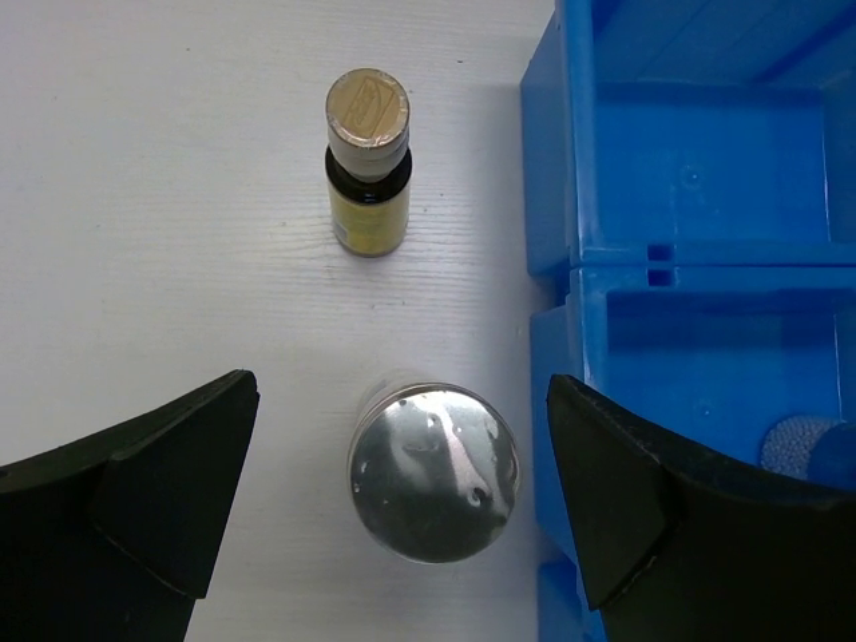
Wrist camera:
- The slim amber bottle near (369, 163) is on the left or the right of the end effector?
- left
- The blue three-compartment bin near (690, 123) is on the left or the right of the end effector?
- right
- The silver-capped container near (432, 458) is on the left or the right of the end effector?
- right
